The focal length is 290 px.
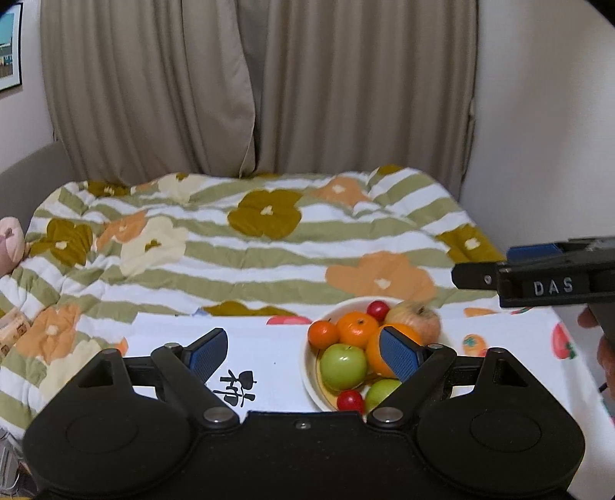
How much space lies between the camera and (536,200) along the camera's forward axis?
2.535 ft

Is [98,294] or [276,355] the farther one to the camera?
[98,294]

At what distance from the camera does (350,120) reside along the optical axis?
116.8 cm

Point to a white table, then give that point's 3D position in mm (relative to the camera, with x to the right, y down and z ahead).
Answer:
[269,339], at (-46, 98, 382)

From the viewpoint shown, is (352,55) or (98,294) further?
(352,55)

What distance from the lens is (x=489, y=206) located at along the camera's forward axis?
42.55 inches

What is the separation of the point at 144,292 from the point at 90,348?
0.227 m

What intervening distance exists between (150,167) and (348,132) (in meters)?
0.996

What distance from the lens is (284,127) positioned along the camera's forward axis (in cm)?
118.0

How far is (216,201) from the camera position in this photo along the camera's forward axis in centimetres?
106.1

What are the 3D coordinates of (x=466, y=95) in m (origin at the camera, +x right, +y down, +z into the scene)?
(0.759, -0.795, 0.999)

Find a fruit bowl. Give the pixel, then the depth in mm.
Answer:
[309, 369], 318 mm

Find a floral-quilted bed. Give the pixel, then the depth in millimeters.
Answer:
(231,246), 846 millimeters

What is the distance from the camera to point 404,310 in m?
0.330

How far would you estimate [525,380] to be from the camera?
66mm

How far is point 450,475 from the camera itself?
38 millimetres

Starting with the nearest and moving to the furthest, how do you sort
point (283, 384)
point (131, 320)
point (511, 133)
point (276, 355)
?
point (283, 384)
point (276, 355)
point (131, 320)
point (511, 133)

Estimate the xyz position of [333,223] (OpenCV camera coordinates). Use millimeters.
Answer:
(90, -132, 861)

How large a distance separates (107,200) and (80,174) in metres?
0.452

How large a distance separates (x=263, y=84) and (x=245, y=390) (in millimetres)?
1135
